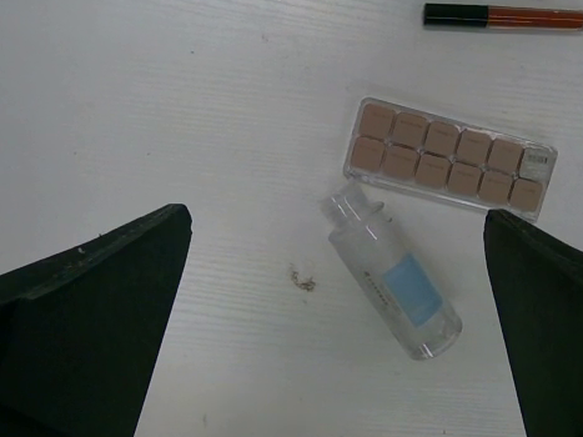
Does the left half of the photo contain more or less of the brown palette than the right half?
Less.

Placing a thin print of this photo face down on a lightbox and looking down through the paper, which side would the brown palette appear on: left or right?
Left.

